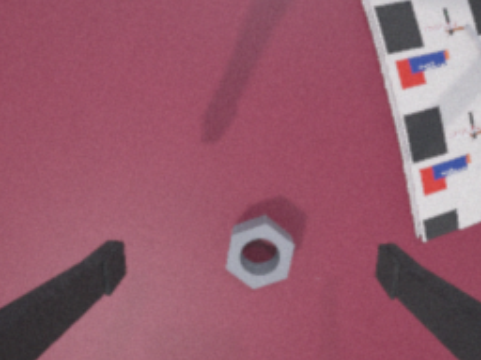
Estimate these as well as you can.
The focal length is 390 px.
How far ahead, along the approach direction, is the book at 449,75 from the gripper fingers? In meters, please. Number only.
0.058
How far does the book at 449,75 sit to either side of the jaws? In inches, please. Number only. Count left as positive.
-4.3
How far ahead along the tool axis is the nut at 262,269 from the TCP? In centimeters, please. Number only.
5.7
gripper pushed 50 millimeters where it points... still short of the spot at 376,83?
Yes
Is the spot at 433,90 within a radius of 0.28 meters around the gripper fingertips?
Yes
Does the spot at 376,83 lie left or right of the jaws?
right
